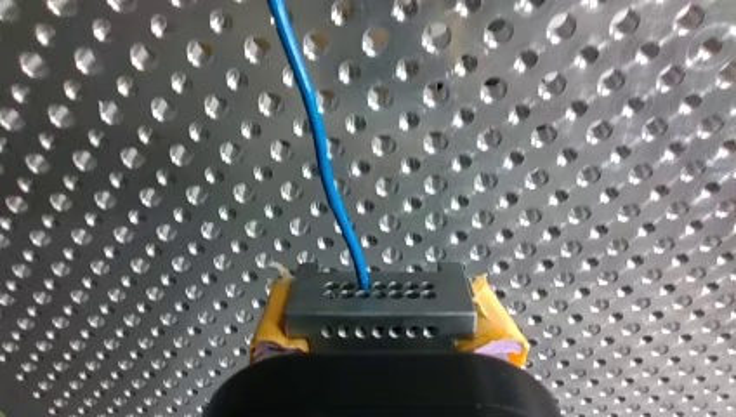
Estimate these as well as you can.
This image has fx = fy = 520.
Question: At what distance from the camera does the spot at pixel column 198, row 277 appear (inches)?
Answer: 10.1 in.

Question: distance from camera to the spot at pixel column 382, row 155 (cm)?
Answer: 20.6 cm.

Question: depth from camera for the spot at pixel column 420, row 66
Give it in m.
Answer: 0.181 m.

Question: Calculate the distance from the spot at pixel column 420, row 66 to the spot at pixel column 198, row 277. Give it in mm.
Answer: 149 mm.

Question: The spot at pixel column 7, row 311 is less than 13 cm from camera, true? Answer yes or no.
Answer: No.

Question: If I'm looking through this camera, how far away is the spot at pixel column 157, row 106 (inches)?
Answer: 7.7 in.

